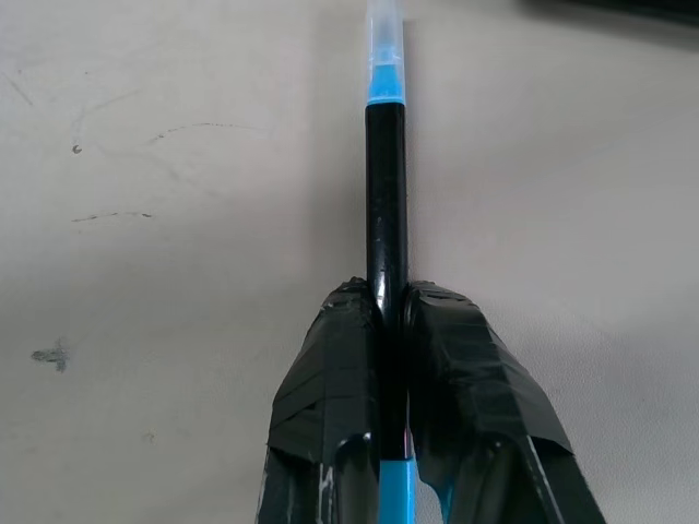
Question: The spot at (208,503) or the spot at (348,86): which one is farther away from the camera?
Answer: the spot at (348,86)

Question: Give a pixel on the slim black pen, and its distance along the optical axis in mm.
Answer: (384,163), 99 millimeters

